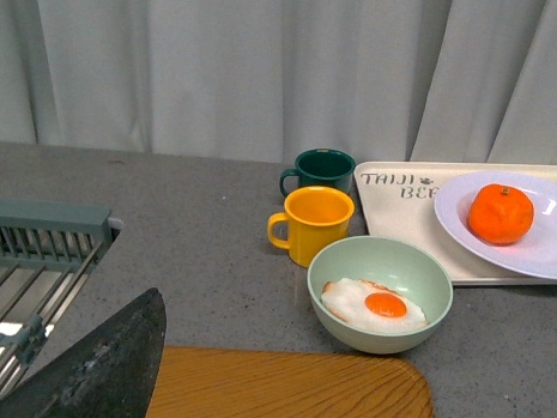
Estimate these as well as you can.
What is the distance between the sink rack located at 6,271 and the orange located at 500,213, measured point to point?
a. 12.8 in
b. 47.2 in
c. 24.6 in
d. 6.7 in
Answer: c
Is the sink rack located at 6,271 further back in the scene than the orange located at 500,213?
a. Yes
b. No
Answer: a
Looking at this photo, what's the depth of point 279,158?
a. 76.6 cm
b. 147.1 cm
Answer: a
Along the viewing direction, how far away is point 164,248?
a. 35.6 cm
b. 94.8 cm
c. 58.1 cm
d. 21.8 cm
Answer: c
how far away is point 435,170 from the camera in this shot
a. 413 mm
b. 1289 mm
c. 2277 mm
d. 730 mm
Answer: d
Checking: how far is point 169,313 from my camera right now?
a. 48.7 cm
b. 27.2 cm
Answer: a
